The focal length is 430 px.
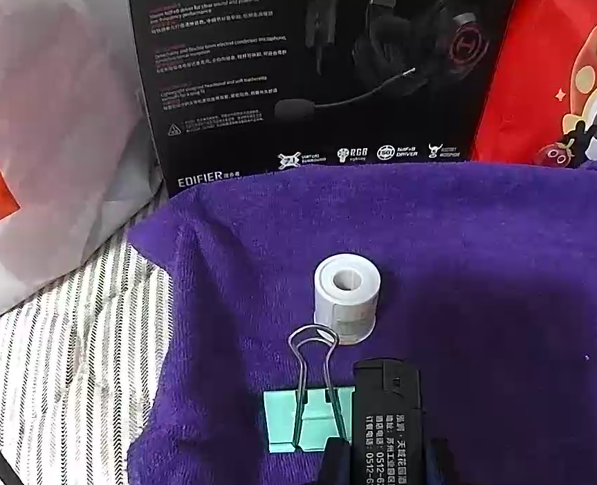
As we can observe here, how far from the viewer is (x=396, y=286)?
214mm

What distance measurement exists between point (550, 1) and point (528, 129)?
9.4cm

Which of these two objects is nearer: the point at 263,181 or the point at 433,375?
the point at 433,375

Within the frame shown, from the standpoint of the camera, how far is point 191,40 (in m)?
0.203

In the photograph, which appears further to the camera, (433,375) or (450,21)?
(450,21)

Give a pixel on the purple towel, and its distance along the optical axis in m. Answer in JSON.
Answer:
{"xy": [503, 291], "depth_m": 0.209}

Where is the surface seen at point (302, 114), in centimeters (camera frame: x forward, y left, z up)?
(24.8, 0.0, 7.7)

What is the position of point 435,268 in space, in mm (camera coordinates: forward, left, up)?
(221, -74, -13)

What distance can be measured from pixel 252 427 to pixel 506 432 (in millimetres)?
111

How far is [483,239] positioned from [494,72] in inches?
4.38

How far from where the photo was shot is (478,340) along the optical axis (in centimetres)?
18.9

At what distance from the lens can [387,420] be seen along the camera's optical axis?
0.109 m

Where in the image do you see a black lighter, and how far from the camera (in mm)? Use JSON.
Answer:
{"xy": [387, 458], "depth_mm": 101}

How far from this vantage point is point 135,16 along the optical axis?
0.611 feet

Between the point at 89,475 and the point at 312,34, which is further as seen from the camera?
the point at 312,34

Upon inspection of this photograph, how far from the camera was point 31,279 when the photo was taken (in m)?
0.218

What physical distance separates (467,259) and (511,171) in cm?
6.6

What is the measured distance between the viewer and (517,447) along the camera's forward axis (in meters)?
0.149

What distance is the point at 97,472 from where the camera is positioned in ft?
0.523
